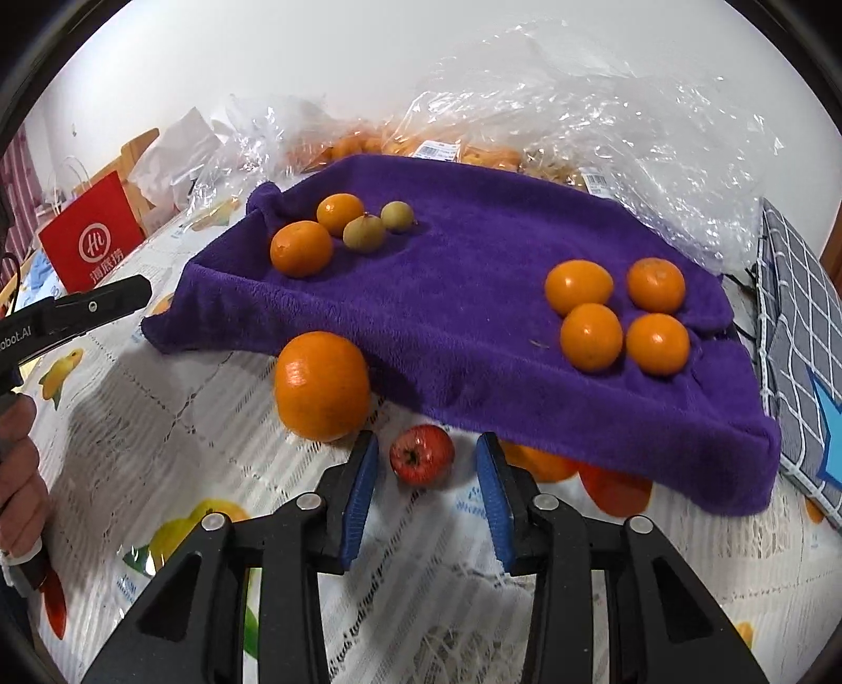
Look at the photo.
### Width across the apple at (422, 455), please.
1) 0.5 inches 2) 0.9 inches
2

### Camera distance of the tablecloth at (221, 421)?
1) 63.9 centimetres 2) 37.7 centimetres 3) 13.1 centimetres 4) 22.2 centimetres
3

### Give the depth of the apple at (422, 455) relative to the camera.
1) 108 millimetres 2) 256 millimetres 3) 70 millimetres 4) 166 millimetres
1

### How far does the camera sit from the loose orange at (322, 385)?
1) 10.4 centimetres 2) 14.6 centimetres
1

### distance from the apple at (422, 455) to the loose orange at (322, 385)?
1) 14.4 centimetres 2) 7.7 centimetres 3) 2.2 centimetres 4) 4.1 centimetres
4

